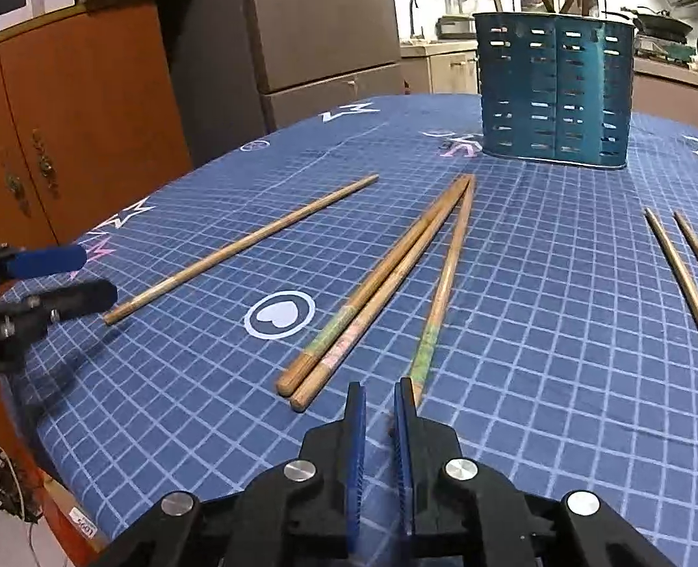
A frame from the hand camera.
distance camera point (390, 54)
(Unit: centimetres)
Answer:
The camera is 106.4 centimetres from point (390, 54).
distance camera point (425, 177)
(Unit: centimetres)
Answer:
The camera is 32.1 centimetres from point (425, 177).
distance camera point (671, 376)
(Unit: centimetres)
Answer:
The camera is 11.7 centimetres from point (671, 376).
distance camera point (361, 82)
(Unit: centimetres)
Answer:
The camera is 98.9 centimetres from point (361, 82).
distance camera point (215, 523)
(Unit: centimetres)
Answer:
The camera is 6.8 centimetres from point (215, 523).
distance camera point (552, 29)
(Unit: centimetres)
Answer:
The camera is 25.2 centimetres from point (552, 29).
